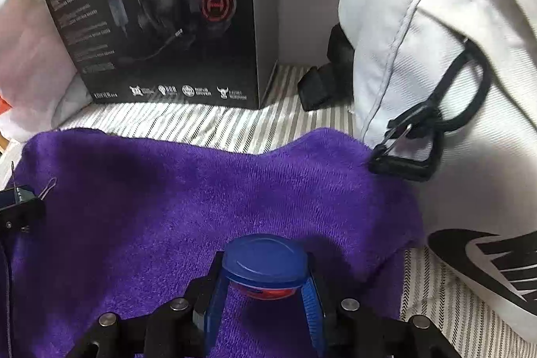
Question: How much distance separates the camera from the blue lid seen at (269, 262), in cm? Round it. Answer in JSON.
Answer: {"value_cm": 10}

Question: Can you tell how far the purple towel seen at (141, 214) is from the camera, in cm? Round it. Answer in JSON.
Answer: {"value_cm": 15}

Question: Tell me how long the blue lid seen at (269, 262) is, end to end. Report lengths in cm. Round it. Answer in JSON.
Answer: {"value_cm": 4}

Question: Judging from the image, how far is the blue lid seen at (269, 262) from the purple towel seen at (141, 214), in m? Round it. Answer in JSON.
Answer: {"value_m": 0.10}

